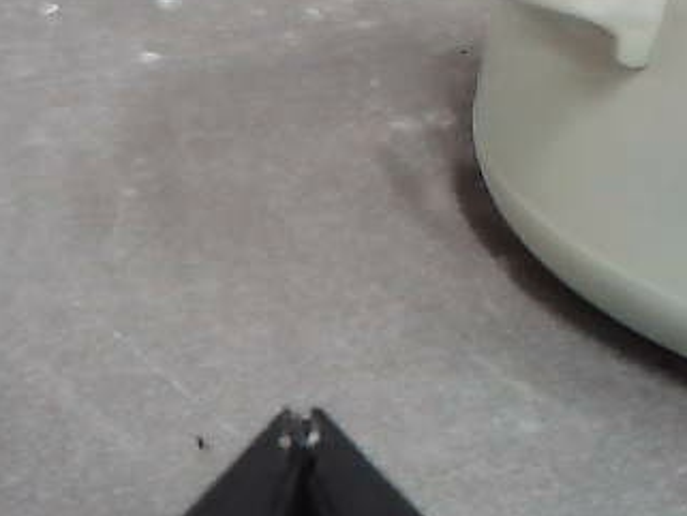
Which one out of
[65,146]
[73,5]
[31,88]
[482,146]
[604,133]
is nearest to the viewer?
[604,133]

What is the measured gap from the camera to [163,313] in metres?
0.320

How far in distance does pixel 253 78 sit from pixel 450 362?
0.213m

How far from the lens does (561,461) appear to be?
277 millimetres

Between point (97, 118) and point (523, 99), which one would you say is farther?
point (97, 118)

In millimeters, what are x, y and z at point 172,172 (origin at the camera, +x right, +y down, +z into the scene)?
(-70, -35, 392)

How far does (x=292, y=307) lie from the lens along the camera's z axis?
0.327 metres

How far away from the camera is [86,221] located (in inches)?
14.19

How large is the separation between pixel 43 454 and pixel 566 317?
172mm

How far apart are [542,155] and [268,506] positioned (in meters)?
0.217

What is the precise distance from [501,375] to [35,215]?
183mm

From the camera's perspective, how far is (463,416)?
290mm

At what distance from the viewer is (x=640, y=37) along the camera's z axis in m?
0.250

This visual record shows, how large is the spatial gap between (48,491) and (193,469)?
0.039 m

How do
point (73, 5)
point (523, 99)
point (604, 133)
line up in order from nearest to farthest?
1. point (604, 133)
2. point (523, 99)
3. point (73, 5)

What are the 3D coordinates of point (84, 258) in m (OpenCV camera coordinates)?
(-0.092, 0.000, 0.342)

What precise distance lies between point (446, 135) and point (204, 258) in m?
0.137

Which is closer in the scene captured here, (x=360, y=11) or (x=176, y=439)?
(x=176, y=439)

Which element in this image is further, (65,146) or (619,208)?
(65,146)

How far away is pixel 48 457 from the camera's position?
268mm

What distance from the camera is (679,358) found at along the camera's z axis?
31.5cm

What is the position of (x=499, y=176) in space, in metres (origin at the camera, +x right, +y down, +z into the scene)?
(0.052, -0.027, 0.328)

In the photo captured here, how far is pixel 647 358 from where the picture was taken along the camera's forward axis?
314mm
